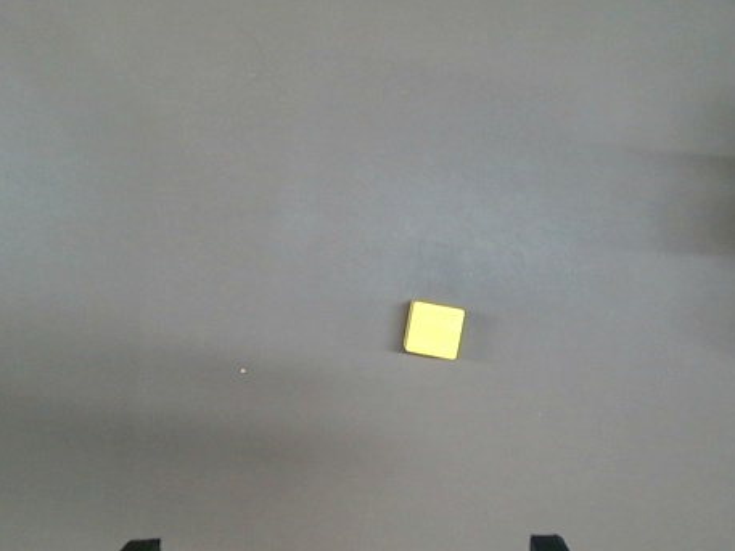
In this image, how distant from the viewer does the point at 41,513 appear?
0.64 meters

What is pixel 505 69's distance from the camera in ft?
2.10

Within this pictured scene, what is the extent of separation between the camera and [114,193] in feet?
2.12

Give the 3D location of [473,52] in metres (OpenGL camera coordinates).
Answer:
(0.108, 0.225, -0.642)

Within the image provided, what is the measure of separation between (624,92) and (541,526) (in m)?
0.46

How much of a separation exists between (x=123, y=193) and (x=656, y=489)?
63.5 centimetres

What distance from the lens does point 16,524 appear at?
64.2cm

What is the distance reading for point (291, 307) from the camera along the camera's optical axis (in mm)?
641

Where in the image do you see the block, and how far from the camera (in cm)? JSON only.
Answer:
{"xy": [435, 330], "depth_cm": 59.1}

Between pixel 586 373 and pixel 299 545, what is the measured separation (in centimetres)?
35.0

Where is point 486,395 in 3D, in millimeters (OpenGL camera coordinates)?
(124, -126, -637)

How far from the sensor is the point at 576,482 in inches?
24.96

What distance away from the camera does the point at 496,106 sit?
0.64 metres

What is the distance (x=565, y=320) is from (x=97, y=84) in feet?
1.75

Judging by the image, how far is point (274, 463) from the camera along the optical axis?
63.9cm
